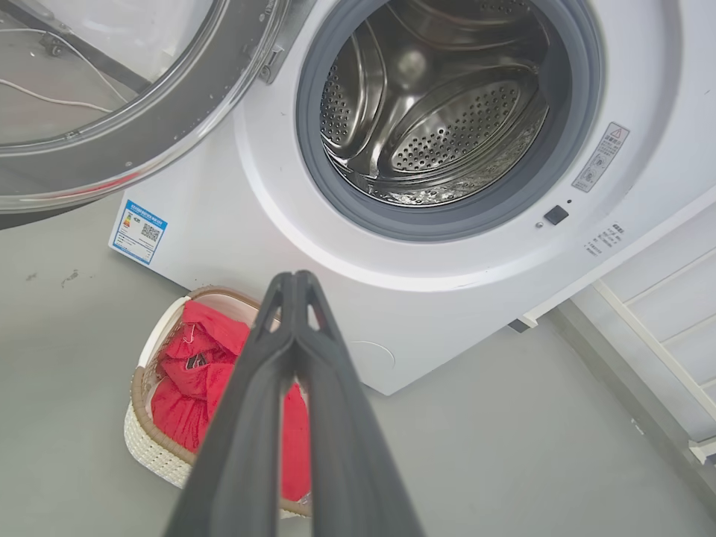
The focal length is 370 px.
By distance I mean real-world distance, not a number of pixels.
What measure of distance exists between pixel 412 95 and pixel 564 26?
42.1 centimetres

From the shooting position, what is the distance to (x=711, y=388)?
1.665 meters

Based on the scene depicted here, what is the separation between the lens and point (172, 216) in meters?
0.519

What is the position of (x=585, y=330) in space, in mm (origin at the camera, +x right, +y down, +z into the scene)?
(1044, 287, 1810)

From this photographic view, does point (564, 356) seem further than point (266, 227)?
Yes

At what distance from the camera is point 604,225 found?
0.493m

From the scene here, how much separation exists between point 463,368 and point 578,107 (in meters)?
0.768

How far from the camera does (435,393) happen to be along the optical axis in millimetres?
902

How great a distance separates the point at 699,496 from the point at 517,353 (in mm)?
952

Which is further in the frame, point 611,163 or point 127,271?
point 127,271

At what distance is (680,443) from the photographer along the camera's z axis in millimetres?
1666

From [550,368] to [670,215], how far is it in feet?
3.363

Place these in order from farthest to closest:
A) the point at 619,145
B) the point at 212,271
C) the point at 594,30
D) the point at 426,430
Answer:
the point at 426,430 → the point at 212,271 → the point at 619,145 → the point at 594,30

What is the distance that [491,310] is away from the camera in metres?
0.596

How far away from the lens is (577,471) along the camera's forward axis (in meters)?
1.052

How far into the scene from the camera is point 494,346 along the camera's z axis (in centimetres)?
122.9

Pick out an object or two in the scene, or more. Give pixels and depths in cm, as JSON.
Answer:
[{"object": "white rack", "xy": [693, 372], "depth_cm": 170.2}]

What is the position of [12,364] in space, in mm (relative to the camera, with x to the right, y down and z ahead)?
(-444, 126, 409)
